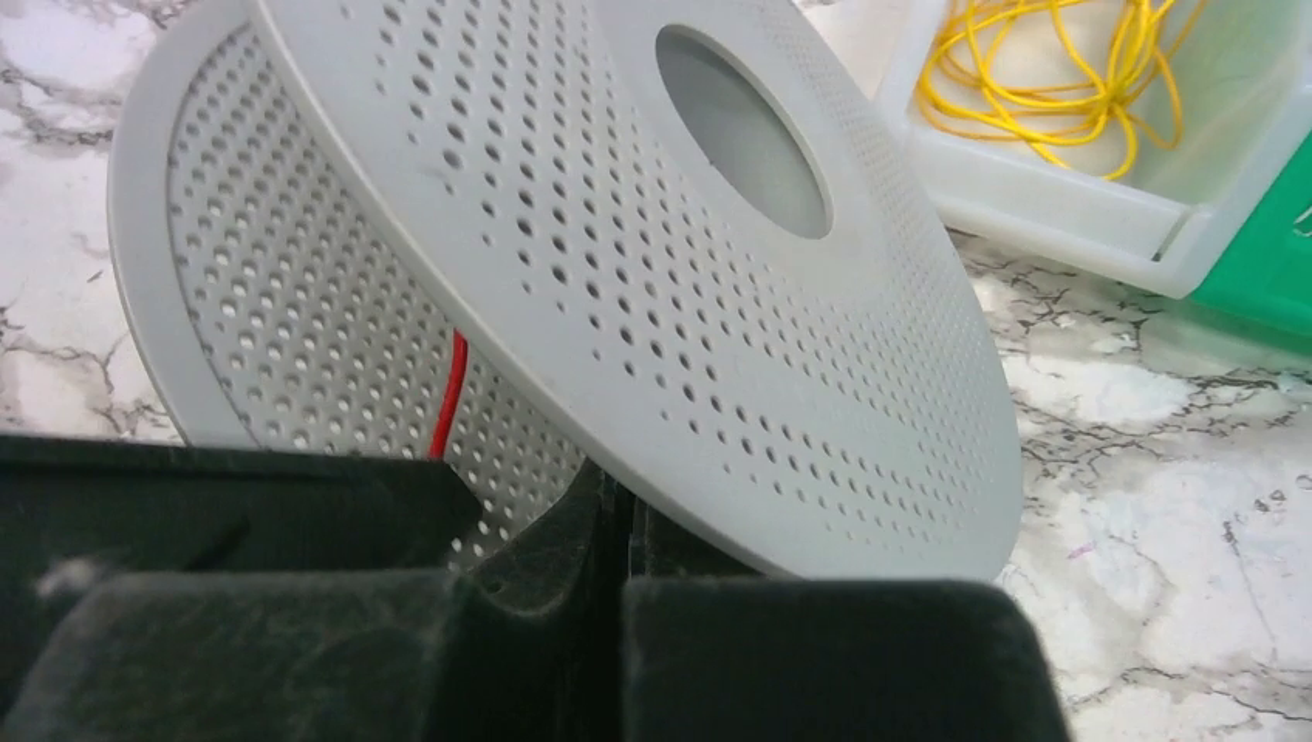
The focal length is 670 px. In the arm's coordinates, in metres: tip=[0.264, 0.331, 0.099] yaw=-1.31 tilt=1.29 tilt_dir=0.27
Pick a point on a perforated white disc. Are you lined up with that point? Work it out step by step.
Perforated white disc: pixel (288, 325)
Spot straight below the gripper: (636, 460)
Offset right in the image ≈ -0.059 m
Offset up in the image ≈ 0.014 m
Image right, in the arm's axes = (cos(yaw), sin(yaw)) = (cos(-1.31), sin(-1.31)) = (0.258, -0.966)
Image up, in the arm's axes = (-sin(yaw), cos(yaw)) = (0.966, 0.258)
Move = offset right × image right + offset up × image up = -0.059 × (0.258, -0.966) + 0.014 × (0.966, 0.258) = (-0.002, 0.061) m
Goal = tip + move = (0.264, 0.331) + (-0.002, 0.061) = (0.262, 0.392) m
Length of the move = √((-0.002)² + 0.061²) = 0.061 m
Lined up (within 0.02 m)? 0.061 ≥ 0.02, so no
